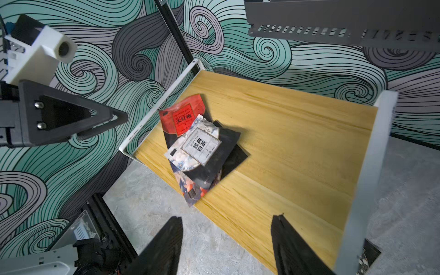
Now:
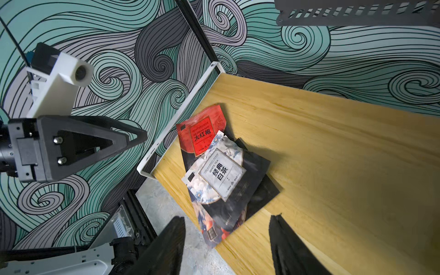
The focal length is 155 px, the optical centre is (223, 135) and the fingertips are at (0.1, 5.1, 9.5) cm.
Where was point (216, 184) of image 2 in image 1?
[196, 154]
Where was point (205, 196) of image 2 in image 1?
[186, 165]
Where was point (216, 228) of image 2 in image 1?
[196, 188]
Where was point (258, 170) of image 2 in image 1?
[231, 141]
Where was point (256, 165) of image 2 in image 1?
[229, 137]
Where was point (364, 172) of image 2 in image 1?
[307, 139]
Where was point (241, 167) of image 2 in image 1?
[217, 140]
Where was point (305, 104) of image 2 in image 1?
[268, 94]
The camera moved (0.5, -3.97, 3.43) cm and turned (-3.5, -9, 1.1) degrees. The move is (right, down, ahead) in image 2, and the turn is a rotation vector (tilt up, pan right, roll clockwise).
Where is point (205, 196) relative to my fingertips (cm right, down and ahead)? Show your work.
Same point in image 1: (186, 165)
Lens distortion: small
Without the rotation = (186, 165) rotated by (3.5, 9, -1.1) degrees = (212, 155)
Disparity in y = 155 - 196 = -41 px
Pixels from centre = 155 - 135 = 20 px
Depth = (focal length × move down - pixels from centre × move ahead) / disparity = (155 × (-3.97) - 20 × 3.43) / (-41) = (-615.35 - 68.6) / (-41) = -683.95 / (-41) = 16.7 cm
Right of the camera ≈ -1.9 cm
Down from the camera ≈ 6.2 cm
From the fingertips = (right, down, depth) - fingertips = (-1.9, 6.2, 16.7) - (0.1, 5.1, 9.5) = (-2.0, 1.1, 7.2) cm
Between the fingers? no
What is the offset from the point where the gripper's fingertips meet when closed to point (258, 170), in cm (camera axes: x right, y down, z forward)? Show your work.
Same point in image 1: (231, 141)
Lens distortion: small
Without the rotation = (231, 141) rotated by (3.5, 9, -1.1) degrees = (256, 131)
Disparity in y = 131 - 170 = -39 px
Pixels from centre = 131 - 135 = -4 px
Depth = (focal length × move down - pixels from centre × move ahead) / disparity = (155 × (-3.97) - (-4) × 3.43) / (-39) = (-615.35 - (-13.72)) / (-39) = -601.63 / (-39) = 15.4 cm
Right of the camera ≈ 3.4 cm
Down from the camera ≈ 3.2 cm
From the fingertips = (right, down, depth) - fingertips = (3.4, 3.2, 15.4) - (0.1, 5.1, 9.5) = (3.3, -1.9, 5.9) cm
Between the fingers? no
